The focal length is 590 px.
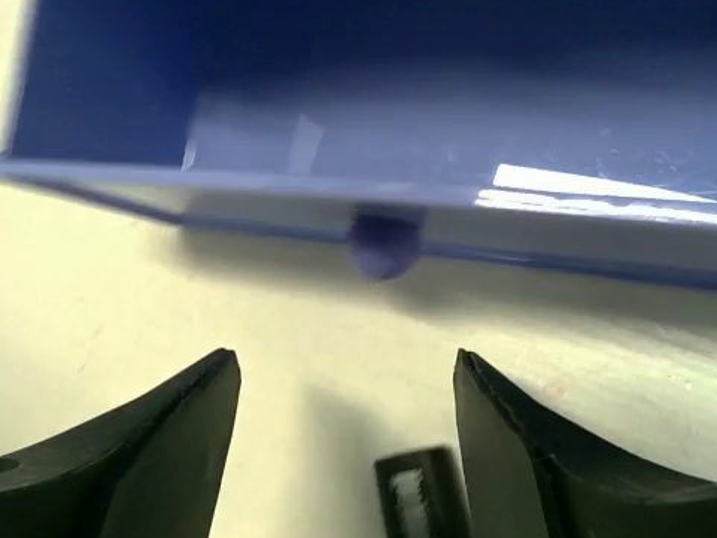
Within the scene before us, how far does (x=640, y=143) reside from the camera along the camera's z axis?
161 millimetres

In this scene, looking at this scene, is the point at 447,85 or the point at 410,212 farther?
the point at 447,85

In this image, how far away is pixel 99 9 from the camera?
0.193 metres

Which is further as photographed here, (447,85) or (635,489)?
(447,85)

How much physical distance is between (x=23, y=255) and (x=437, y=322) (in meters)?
0.215

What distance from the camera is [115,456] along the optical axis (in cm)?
8.1

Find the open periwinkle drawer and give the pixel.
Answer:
(267, 203)

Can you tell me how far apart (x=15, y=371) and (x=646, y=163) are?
0.277 metres

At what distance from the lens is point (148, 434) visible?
0.298 ft

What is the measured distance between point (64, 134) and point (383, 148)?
0.102 m

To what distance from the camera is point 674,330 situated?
0.490 feet

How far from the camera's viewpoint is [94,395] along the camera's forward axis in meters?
0.246

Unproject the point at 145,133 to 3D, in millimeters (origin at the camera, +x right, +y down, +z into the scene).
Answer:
(-77, -49, 215)

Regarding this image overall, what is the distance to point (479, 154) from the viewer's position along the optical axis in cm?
18.3

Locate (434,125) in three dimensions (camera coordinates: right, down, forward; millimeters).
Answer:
(25, -46, 191)

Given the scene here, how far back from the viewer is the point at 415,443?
0.177 meters

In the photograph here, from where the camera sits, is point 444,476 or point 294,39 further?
point 294,39

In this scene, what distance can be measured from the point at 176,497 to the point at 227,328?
11.8cm
